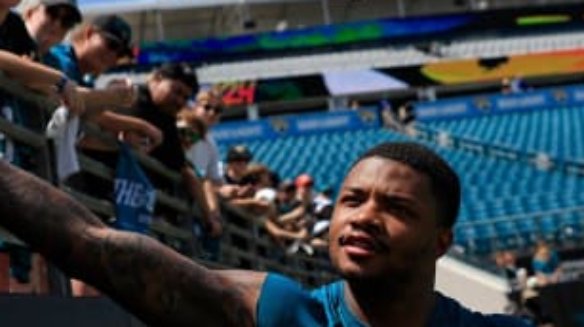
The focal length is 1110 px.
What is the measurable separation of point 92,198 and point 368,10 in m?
45.6

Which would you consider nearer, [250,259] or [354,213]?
[354,213]

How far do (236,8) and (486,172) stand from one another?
1929 cm

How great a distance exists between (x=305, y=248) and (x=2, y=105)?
26.3ft

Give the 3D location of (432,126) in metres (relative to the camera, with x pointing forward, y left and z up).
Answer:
(37.73, -4.77, 1.25)

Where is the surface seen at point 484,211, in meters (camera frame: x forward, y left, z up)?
(26.62, -4.61, -1.17)

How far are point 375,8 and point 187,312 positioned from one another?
48.3 metres

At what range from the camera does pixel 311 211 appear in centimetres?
1396

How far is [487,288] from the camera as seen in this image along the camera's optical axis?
66.5 ft

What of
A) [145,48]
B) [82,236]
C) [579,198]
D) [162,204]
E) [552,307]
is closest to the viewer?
[82,236]

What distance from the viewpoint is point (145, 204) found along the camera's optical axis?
554cm

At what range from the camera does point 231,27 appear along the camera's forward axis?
48.7m

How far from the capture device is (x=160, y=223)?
626 centimetres

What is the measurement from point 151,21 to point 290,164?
625 inches

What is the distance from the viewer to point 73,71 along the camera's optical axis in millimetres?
5908

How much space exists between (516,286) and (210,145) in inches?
484

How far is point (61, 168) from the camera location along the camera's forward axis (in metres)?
4.79

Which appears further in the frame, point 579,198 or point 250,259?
point 579,198

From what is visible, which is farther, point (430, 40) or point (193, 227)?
point (430, 40)

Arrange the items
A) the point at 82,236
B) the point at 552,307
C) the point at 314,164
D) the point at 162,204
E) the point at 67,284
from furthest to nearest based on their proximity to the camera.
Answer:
the point at 314,164 > the point at 552,307 > the point at 162,204 > the point at 67,284 > the point at 82,236

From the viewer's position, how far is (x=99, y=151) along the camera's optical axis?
5.78 m

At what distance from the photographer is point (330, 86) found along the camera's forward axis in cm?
4506

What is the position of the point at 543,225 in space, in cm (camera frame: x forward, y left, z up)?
(2409, -546, -135)
